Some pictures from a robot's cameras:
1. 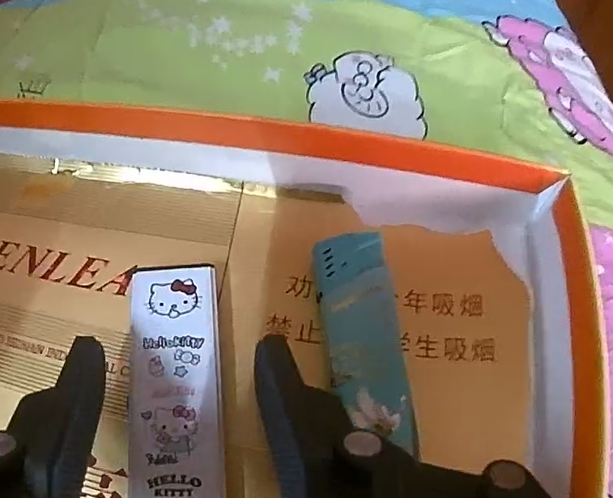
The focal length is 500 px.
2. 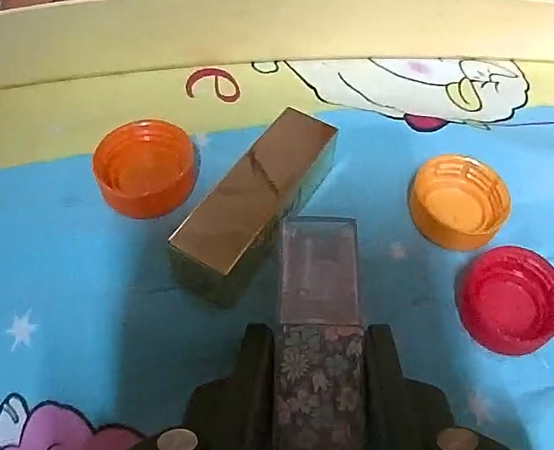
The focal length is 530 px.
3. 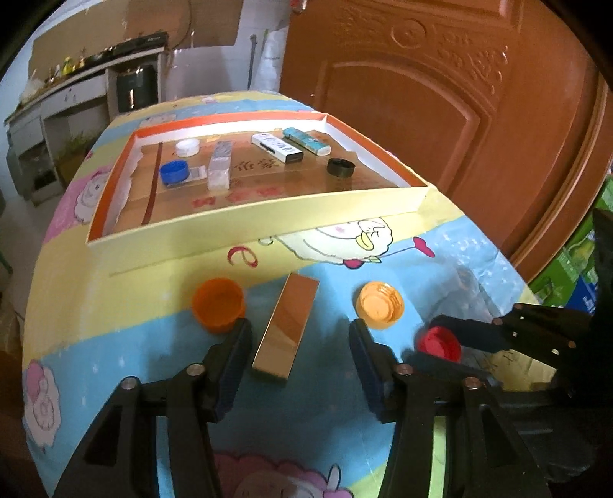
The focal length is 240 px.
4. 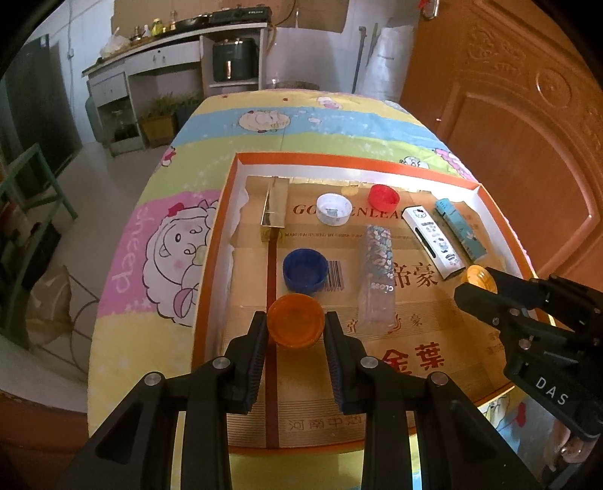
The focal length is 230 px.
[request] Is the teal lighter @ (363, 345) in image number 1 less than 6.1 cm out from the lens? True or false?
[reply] false
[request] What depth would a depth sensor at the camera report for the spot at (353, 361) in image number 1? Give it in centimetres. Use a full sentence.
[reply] From where the picture was taken, the spot at (353, 361) in image number 1 is about 13.4 cm away.
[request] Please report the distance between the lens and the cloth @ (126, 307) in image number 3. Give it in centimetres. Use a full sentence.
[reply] The estimated depth of the cloth @ (126, 307) in image number 3 from the camera is 11.7 cm.
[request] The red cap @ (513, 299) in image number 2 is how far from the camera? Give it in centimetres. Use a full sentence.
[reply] The depth of the red cap @ (513, 299) in image number 2 is 13.7 cm.
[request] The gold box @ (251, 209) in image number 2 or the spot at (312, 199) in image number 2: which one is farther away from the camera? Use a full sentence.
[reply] Of the gold box @ (251, 209) in image number 2 and the spot at (312, 199) in image number 2, the one with the larger depth is the spot at (312, 199) in image number 2.
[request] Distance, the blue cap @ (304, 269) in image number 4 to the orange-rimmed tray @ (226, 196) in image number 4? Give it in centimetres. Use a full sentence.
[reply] The real-world distance between the blue cap @ (304, 269) in image number 4 and the orange-rimmed tray @ (226, 196) in image number 4 is approximately 8.5 cm.
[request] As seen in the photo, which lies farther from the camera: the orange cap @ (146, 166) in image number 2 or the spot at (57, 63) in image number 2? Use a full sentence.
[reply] Checking the orange cap @ (146, 166) in image number 2 against the spot at (57, 63) in image number 2, the farther from the camera turns out to be the spot at (57, 63) in image number 2.
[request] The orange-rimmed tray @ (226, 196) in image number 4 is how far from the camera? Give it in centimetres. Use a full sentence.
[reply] Measured from the camera, the orange-rimmed tray @ (226, 196) in image number 4 is 17.3 cm away.
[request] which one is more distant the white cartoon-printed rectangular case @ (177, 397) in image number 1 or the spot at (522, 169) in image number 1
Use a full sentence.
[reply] Between the white cartoon-printed rectangular case @ (177, 397) in image number 1 and the spot at (522, 169) in image number 1, the one lying at greater depth is the spot at (522, 169) in image number 1.
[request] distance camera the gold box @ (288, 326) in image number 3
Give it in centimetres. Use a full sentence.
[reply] The camera's distance to the gold box @ (288, 326) in image number 3 comes out to 11.5 cm.
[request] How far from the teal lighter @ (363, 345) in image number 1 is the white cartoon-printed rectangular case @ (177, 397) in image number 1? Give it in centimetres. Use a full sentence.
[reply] Going straight from the white cartoon-printed rectangular case @ (177, 397) in image number 1 to the teal lighter @ (363, 345) in image number 1 covers 5.2 cm.
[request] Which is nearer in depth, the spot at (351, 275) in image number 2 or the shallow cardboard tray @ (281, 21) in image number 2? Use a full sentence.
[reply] In the comparison between the spot at (351, 275) in image number 2 and the shallow cardboard tray @ (281, 21) in image number 2, the closer to the camera is the spot at (351, 275) in image number 2.
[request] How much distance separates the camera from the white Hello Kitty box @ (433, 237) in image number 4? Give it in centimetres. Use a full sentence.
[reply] From where the picture was taken, the white Hello Kitty box @ (433, 237) in image number 4 is about 18.3 cm away.
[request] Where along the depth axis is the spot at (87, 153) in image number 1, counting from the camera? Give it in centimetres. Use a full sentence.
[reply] The image puts the spot at (87, 153) in image number 1 at a depth of 16.3 cm.
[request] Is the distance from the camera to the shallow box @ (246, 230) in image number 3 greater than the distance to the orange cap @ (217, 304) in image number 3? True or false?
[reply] true
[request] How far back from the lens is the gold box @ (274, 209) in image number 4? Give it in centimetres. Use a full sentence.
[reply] The camera is separated from the gold box @ (274, 209) in image number 4 by 17.8 cm.
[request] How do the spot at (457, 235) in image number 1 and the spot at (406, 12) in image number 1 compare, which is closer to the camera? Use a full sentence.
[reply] Comparing the spot at (457, 235) in image number 1 and the spot at (406, 12) in image number 1, the smaller distance from the camera belongs to the spot at (457, 235) in image number 1.
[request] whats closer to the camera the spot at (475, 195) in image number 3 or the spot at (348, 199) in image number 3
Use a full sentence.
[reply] In the depth comparison of the spot at (475, 195) in image number 3 and the spot at (348, 199) in image number 3, the closer one is the spot at (348, 199) in image number 3.
